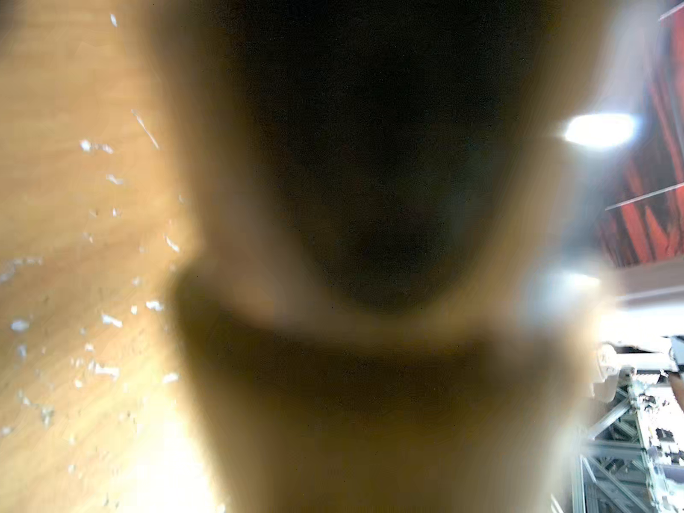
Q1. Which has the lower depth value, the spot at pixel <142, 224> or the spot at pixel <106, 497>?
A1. the spot at pixel <106, 497>

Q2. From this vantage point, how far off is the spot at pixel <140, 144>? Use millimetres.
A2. 249 millimeters

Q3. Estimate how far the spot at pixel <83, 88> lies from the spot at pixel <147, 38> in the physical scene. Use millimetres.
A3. 74 millimeters

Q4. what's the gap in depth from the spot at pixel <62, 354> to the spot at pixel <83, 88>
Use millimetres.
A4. 42 millimeters

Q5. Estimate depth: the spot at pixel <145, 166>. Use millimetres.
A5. 248 millimeters

